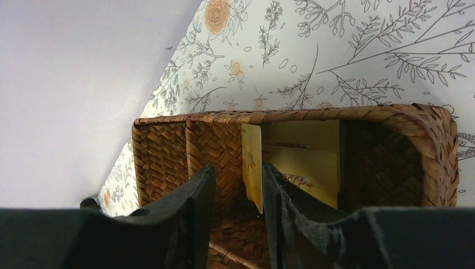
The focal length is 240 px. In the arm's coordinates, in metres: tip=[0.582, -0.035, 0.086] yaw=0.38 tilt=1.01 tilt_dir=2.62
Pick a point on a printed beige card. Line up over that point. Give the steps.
Printed beige card: pixel (305, 174)
Spot straight below the gripper: (279, 155)
Gap right in the picture ~ 0.021 m
Gap up in the picture ~ -0.010 m
Picture right, in the arm's axes = (cos(yaw), sin(yaw)) = (cos(0.38), sin(0.38)) = (0.929, 0.371)
Picture up, in the arm's axes = (-sin(yaw), cos(yaw)) = (-0.371, 0.929)
Move = gap right * picture right + gap up * picture up = 0.021 * (0.929, 0.371) + (-0.010) * (-0.371, 0.929) = (0.023, -0.001) m
Goal = tip + move = (0.582, -0.035) + (0.023, -0.001) = (0.605, -0.036) m
Distance to move = sqrt(0.023**2 + (-0.001)**2) = 0.023 m
Lined up to begin with (within 0.02 m)? 0.023 >= 0.02, so no
